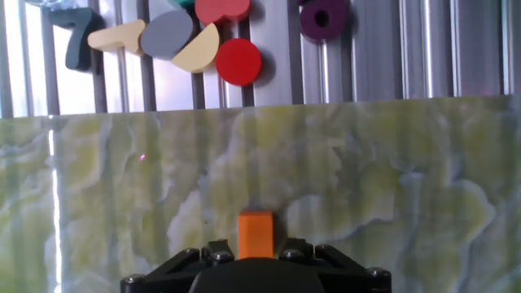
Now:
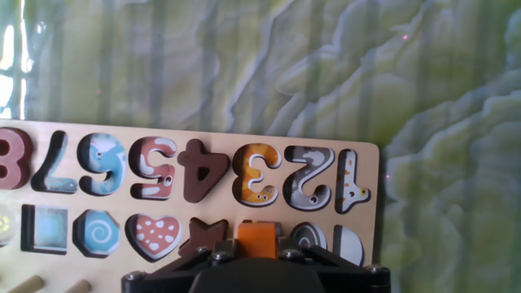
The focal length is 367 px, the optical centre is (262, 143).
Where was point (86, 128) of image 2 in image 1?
out of view
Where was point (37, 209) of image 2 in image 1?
out of view
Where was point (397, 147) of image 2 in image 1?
out of view
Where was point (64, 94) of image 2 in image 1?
out of view
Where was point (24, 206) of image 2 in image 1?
out of view
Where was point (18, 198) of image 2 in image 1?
out of view
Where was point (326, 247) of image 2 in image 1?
out of view
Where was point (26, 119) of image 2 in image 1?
out of view
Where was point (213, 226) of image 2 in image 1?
out of view
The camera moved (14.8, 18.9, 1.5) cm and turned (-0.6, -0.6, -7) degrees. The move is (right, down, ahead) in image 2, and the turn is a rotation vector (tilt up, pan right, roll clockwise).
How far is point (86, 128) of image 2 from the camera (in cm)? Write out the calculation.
In image 1: out of view, so can't triangulate
Estimated depth ≈ 28.2 cm
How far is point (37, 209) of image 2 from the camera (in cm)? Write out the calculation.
In image 1: out of view, so can't triangulate
Estimated depth ≈ 28.9 cm
